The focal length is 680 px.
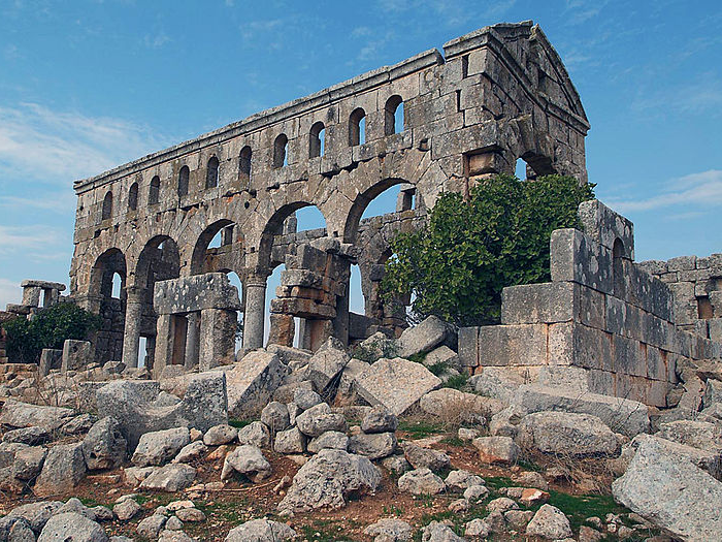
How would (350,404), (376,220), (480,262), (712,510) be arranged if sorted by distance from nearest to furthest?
(712,510) < (350,404) < (480,262) < (376,220)

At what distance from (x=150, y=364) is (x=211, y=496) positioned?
1983 cm

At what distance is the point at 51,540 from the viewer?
445 cm

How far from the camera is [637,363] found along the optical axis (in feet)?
35.8

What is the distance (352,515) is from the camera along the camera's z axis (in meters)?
4.97

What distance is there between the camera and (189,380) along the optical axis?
7448mm

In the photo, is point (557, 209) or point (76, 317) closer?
point (557, 209)

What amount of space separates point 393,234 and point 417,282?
8221mm

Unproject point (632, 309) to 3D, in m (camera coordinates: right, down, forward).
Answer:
(4.30, 0.60, 10.88)

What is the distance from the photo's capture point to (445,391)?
8.03 meters

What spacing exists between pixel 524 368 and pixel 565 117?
1039 centimetres

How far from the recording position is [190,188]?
20.0m

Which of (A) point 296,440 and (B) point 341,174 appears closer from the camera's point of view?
(A) point 296,440

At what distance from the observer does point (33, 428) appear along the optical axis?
6904mm

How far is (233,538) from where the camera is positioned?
443 centimetres

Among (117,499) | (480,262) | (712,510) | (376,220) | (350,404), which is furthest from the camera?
(376,220)

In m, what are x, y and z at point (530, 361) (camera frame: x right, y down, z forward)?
(2.26, 1.21, 9.12)

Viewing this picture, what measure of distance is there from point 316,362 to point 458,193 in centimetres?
527

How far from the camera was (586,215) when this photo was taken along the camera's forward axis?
9975 millimetres

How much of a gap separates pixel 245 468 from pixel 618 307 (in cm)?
676

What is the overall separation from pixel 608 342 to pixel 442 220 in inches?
130

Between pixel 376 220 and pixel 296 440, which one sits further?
pixel 376 220

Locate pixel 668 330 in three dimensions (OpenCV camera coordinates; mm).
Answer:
(5612, 1091, 12531)
